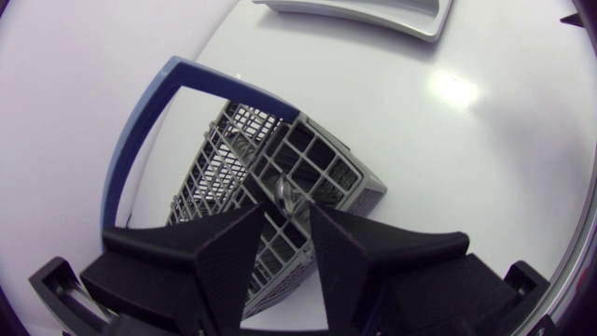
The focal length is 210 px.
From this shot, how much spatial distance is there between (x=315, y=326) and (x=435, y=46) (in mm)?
393

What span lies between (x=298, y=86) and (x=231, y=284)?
0.284m

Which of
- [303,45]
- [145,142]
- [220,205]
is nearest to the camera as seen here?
[220,205]

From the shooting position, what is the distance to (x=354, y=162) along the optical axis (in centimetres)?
11.4

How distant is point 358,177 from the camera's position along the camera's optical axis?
112 mm

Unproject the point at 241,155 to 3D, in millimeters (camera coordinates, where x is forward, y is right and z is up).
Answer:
(163, -38, -2)

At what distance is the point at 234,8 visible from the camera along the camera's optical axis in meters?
0.508

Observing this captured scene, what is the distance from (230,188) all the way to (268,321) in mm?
244

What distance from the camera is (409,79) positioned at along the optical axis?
8.39 inches

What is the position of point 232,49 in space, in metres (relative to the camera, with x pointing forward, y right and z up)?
(0.441, -0.133, 0.240)

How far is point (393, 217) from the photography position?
7.73 inches

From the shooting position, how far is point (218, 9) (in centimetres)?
50.7

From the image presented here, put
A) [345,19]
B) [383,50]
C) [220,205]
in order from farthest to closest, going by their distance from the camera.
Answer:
1. [345,19]
2. [383,50]
3. [220,205]

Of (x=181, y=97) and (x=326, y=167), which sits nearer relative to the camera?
(x=326, y=167)

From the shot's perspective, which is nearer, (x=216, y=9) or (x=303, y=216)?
(x=303, y=216)

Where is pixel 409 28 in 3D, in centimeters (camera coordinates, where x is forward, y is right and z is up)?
(18.5, 13.9, 14.4)

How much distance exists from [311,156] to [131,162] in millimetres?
103

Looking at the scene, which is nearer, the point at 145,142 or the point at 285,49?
the point at 285,49

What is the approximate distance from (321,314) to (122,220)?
87.6cm

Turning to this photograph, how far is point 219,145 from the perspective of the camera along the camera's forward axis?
0.608ft

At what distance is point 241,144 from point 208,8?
56.1 centimetres

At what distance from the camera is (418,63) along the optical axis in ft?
0.682

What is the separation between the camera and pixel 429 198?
0.179 m
